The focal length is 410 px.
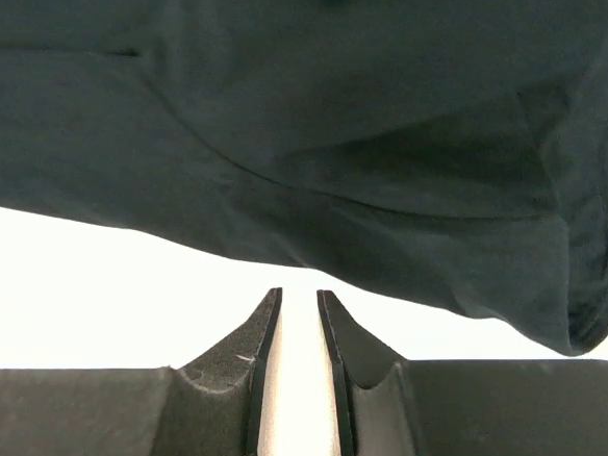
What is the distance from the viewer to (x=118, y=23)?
21.7cm

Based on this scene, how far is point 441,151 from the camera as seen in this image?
18.7cm

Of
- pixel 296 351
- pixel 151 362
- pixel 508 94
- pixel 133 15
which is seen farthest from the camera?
pixel 151 362

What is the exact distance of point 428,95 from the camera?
0.18 meters

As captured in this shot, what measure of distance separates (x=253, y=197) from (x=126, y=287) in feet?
0.51

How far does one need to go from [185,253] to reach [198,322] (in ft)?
0.20

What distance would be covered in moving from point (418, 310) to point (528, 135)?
11.3 centimetres

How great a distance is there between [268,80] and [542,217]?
14.4 cm

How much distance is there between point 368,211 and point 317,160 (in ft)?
0.12

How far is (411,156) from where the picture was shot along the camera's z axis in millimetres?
192

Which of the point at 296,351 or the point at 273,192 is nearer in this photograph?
the point at 273,192

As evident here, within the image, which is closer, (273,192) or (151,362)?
(273,192)

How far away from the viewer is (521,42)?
0.519ft

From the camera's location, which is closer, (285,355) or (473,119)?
(473,119)

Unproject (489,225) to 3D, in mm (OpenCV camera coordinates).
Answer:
(87, -1, 192)

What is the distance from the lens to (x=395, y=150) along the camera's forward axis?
0.637ft

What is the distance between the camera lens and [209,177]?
0.24m

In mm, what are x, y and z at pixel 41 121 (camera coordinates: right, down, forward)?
(-176, -71, 272)

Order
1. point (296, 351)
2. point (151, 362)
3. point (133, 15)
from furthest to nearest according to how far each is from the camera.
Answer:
point (151, 362) > point (296, 351) > point (133, 15)

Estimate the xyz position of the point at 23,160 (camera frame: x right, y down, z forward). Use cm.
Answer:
(-20.4, -4.9, 29.6)

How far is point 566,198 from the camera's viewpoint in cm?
17.8

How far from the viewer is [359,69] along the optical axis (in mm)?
184
